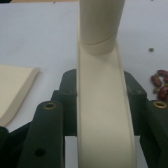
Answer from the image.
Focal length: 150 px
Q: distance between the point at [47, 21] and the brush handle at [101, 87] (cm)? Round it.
26
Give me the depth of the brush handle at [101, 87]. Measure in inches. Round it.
3
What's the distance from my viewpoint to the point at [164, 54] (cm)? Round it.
18
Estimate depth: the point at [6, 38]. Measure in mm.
299
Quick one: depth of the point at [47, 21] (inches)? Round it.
12
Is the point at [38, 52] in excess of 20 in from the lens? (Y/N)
N
